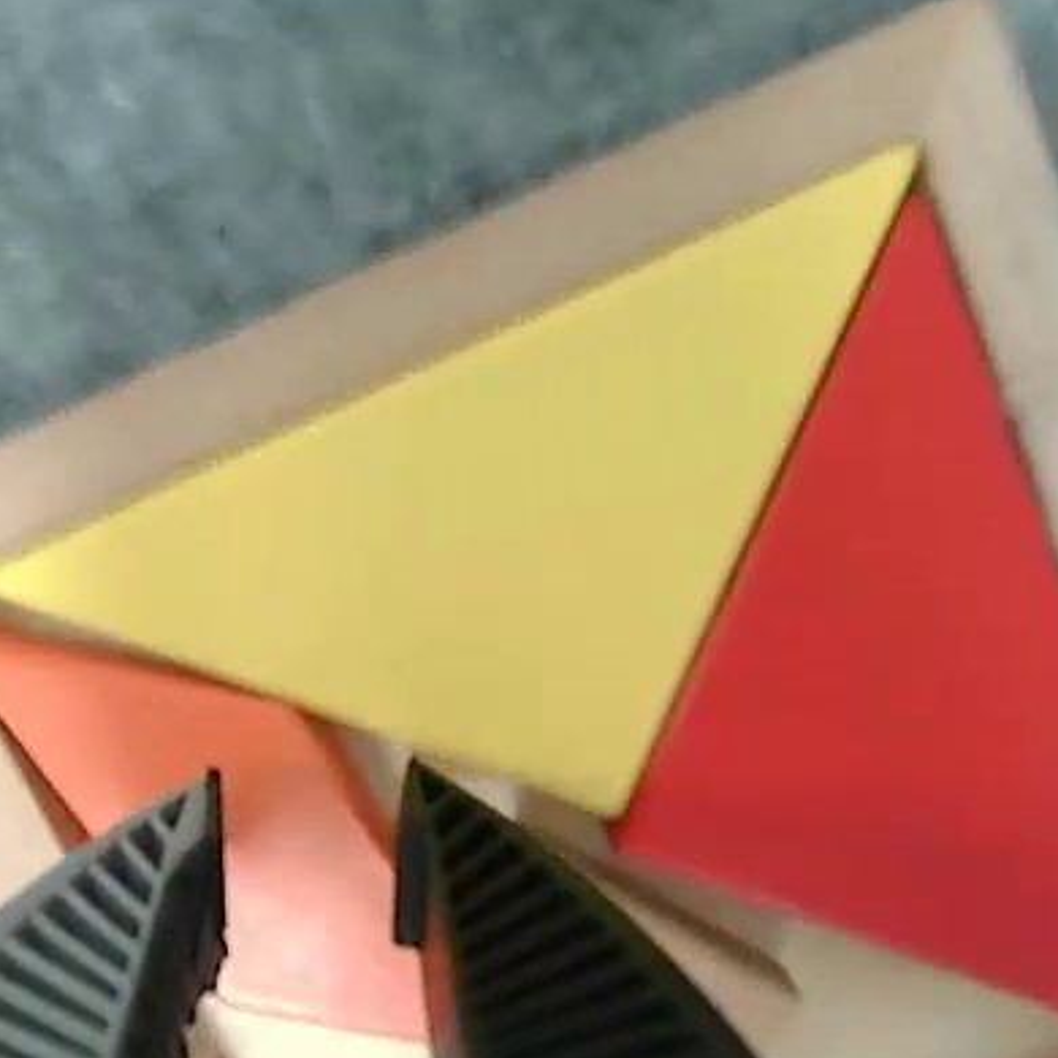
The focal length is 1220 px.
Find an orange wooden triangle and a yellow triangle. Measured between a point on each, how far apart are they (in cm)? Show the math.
Orange wooden triangle: pixel (118, 731), depth ≈ 12.5 cm
Yellow triangle: pixel (473, 562), depth ≈ 11.9 cm
Gap across the image ≈ 3.9 cm
Depth gap = 12.5 − 11.9 = 0.6 cm
Straight-line distance = √(gap across the image² + depth gap²) = √(3.9² + 0.6²) = 3.9 cm
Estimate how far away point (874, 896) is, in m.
0.127
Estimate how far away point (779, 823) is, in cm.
12.5
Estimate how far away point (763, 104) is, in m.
0.110
